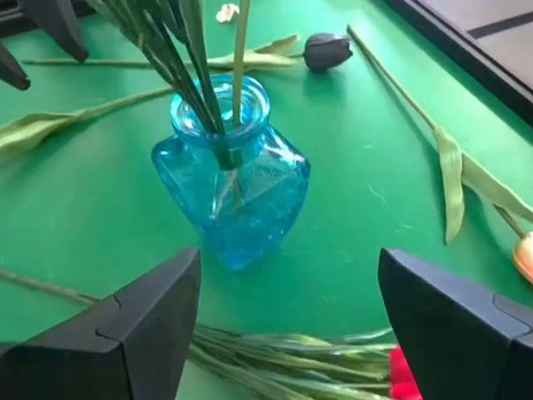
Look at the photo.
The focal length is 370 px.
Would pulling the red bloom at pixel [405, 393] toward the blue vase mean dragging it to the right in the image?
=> no
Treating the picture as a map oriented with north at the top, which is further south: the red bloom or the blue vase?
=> the red bloom
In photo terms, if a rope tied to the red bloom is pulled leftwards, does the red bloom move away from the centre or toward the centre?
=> toward the centre
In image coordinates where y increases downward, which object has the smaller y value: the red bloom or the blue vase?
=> the blue vase
